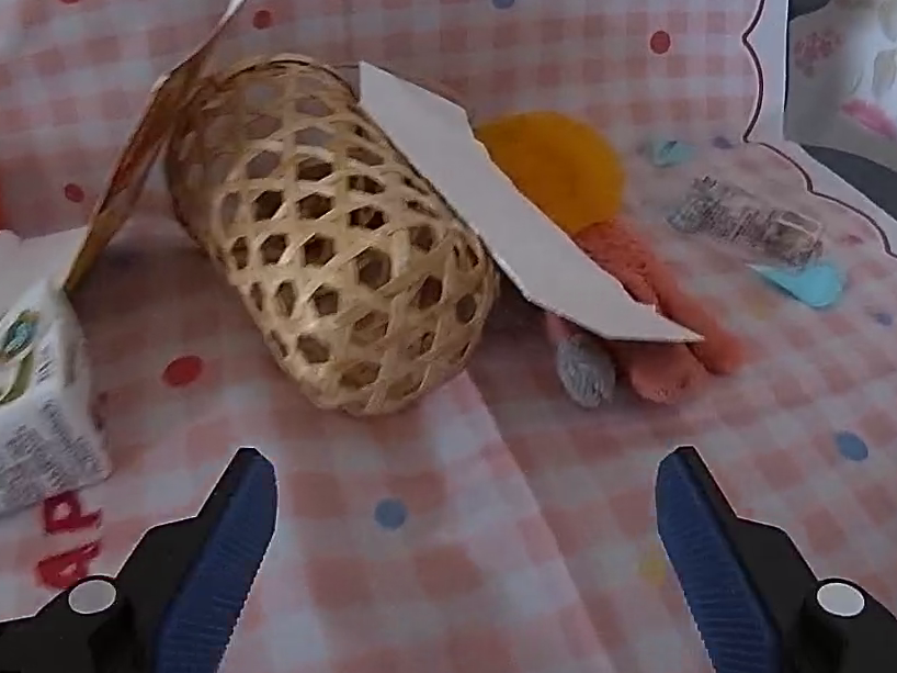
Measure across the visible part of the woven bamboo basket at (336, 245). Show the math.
Real span ≈ 7.0 cm
Opposite edges: (242, 303), (410, 163)
Span in pixels = √((410 − 242)² + (303 − 163)²) = 219 px
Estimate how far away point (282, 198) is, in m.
0.209
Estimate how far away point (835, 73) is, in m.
0.636
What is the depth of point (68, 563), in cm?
16.1
